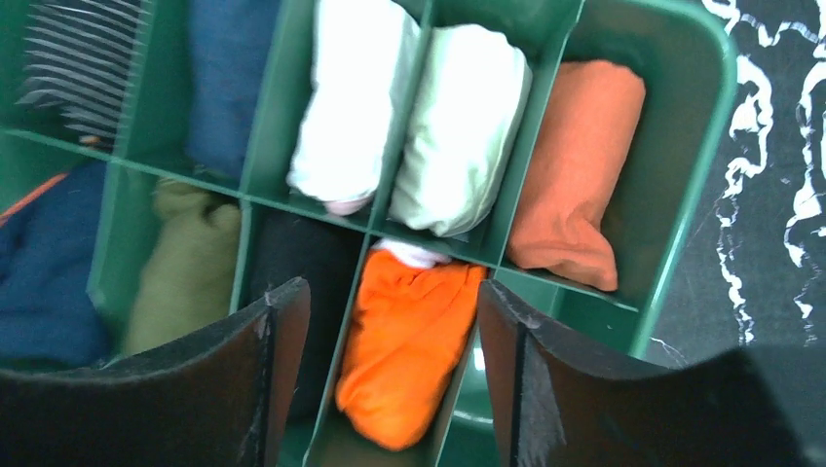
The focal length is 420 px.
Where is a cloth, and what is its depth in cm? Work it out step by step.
Position in the image: (557, 242)
Endpoints: (560, 275), (612, 65)
Size in the image = sqrt((612 - 560)^2 + (275 - 65)^2) = 216 px
Physical size: about 9.8 cm
Distance = focal length * physical size / size in the image = 420 * 9.8 / 216 = 19.1 cm
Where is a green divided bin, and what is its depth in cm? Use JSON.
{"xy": [657, 36], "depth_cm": 17.1}
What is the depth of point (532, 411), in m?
0.085
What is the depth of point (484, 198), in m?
0.210
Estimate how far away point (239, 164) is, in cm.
20.7
